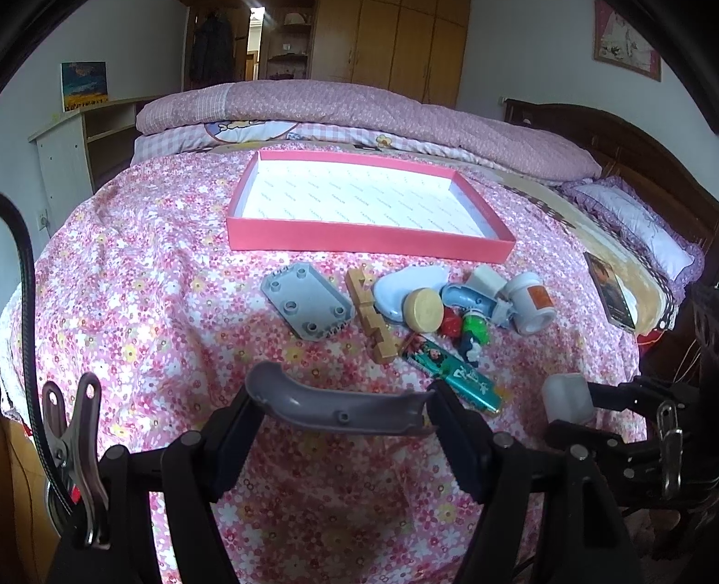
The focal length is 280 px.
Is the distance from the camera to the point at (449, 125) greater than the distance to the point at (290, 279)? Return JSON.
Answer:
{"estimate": true}
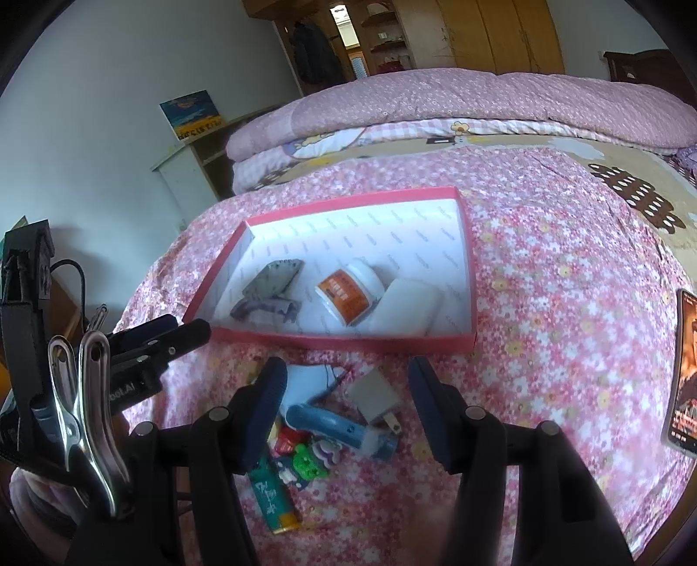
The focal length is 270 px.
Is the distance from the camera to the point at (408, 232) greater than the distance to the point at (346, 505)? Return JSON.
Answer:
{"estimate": true}
